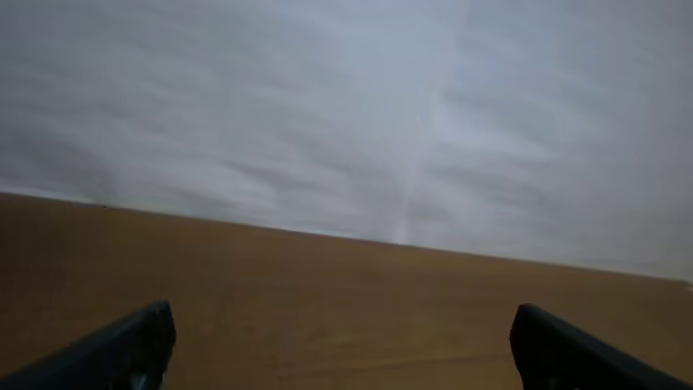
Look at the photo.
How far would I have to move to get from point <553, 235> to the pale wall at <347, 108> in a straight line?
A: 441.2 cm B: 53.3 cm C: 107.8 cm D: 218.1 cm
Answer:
B
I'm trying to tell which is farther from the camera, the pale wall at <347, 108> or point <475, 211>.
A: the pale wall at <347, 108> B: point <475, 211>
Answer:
B
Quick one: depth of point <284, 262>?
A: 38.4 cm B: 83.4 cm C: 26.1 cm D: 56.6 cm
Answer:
D
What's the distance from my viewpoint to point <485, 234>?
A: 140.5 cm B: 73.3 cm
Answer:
B
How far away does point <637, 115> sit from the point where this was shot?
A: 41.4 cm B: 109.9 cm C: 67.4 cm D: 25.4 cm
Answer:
C
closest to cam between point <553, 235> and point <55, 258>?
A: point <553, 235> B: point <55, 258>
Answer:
B
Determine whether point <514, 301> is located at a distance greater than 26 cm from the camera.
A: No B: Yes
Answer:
B
